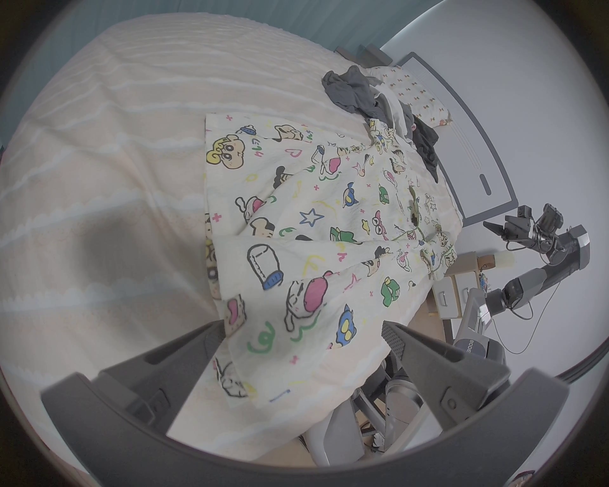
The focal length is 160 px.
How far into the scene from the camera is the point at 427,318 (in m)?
1.113

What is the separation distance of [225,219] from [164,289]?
7.6cm

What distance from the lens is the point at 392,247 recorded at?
0.726 feet

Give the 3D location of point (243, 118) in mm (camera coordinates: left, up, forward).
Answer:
(76, 158, 170)

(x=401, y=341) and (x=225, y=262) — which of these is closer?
(x=401, y=341)

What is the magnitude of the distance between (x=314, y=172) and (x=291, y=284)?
149 mm

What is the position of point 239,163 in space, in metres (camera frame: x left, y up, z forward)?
(0.069, 0.086, 0.159)

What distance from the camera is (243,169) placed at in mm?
158

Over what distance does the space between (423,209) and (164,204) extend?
1.803 ft

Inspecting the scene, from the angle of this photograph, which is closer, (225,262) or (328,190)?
(225,262)

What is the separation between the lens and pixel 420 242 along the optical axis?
0.275 m

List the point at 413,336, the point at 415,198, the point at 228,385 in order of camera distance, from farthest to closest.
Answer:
1. the point at 415,198
2. the point at 228,385
3. the point at 413,336

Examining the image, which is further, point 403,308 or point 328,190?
point 403,308

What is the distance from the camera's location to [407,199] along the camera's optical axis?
364mm

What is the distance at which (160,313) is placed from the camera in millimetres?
96

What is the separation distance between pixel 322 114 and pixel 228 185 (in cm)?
27.9

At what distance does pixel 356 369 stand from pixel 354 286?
0.369ft

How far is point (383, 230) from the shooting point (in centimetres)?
25.6

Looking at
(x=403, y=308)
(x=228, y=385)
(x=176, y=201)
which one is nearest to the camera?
(x=228, y=385)

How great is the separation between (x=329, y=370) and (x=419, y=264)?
25.5 cm

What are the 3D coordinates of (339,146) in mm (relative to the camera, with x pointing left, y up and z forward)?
(-61, 167, 257)

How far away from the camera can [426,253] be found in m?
0.302

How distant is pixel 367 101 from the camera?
0.354 meters
